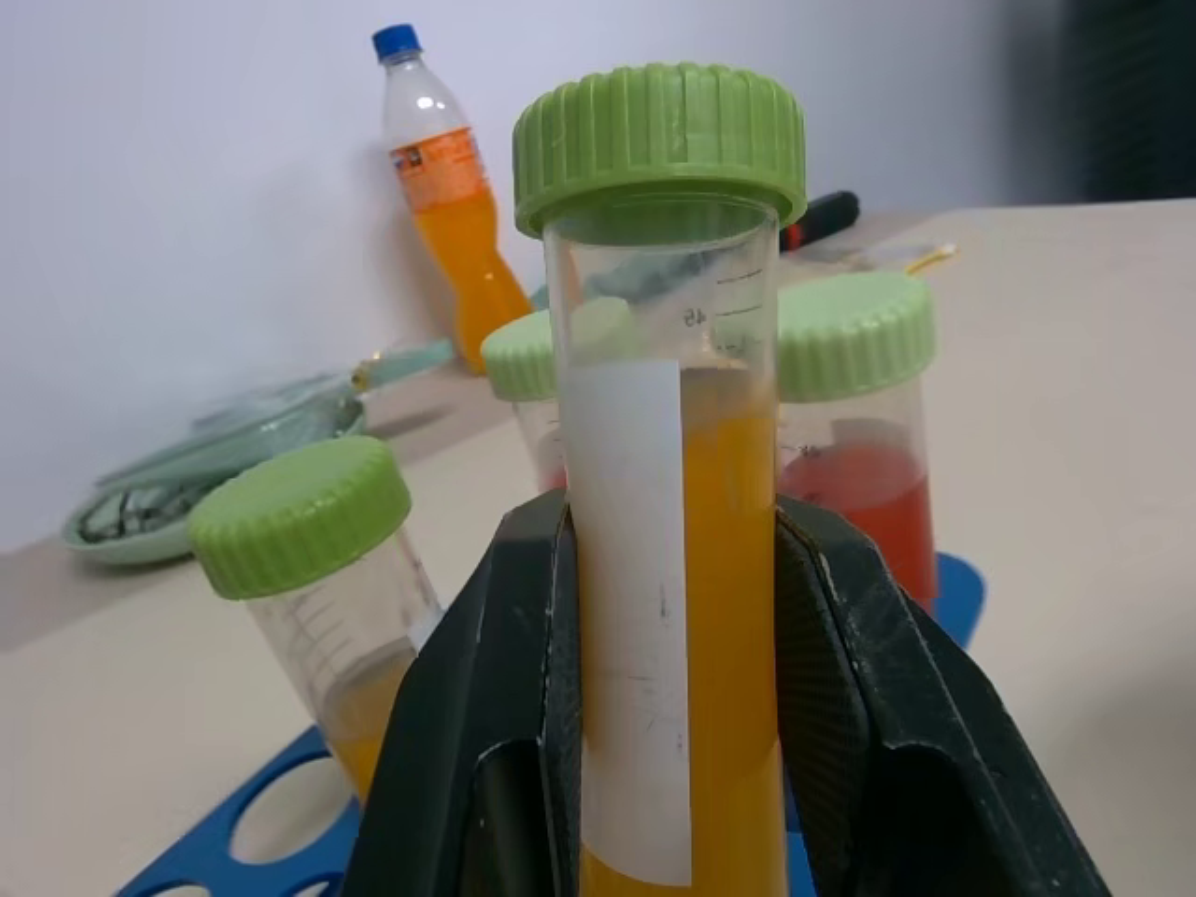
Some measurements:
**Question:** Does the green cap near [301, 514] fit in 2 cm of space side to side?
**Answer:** No.

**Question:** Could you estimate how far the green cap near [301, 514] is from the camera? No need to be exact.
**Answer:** About 11 cm.

